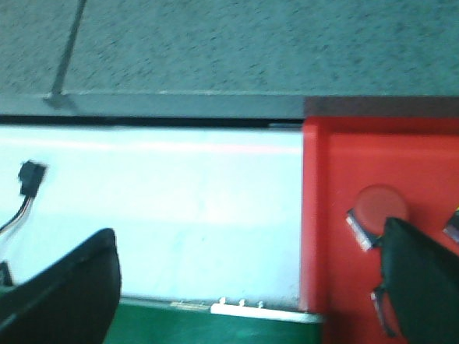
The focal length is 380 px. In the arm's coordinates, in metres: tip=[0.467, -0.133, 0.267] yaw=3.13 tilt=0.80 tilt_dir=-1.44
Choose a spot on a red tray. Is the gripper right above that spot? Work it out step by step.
Red tray: pixel (441, 161)
Spot straight below the gripper: (296, 300)
Gap right in the picture: about 0.141 m
Gap up in the picture: about 0.116 m
Picture right, in the arm's axes = (cos(yaw), sin(yaw)) = (cos(3.13), sin(3.13)) = (-1.000, 0.012)
Picture up, in the arm's axes = (-sin(yaw), cos(yaw)) = (-0.012, -1.000)
Move = gap right * picture right + gap up * picture up = 0.141 * (-1.000, 0.012) + 0.116 * (-0.012, -1.000) = (-0.142, -0.114) m
Goal = tip + move = (0.467, -0.133) + (-0.142, -0.114) = (0.325, -0.247) m
Length of the move = sqrt((-0.142)^2 + (-0.114)^2) = 0.182 m
Lined up (within 0.02 m)? 0.182 >= 0.02, so no
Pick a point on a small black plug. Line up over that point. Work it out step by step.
Small black plug: pixel (31, 174)
Spot straight below the gripper: (296, 300)
Gap right in the picture: about -0.273 m
Gap up in the picture: about 0.131 m
Picture right, in the arm's axes = (cos(yaw), sin(yaw)) = (cos(3.13), sin(3.13)) = (-1.000, 0.012)
Picture up, in the arm's axes = (-sin(yaw), cos(yaw)) = (-0.012, -1.000)
Move = gap right * picture right + gap up * picture up = -0.273 * (-1.000, 0.012) + 0.131 * (-0.012, -1.000) = (0.271, -0.134) m
Goal = tip + move = (0.467, -0.133) + (0.271, -0.134) = (0.738, -0.267) m
Length of the move = sqrt(0.271^2 + (-0.134)^2) = 0.302 m
Lined up to begin with (within 0.02 m)? 0.302 >= 0.02, so no
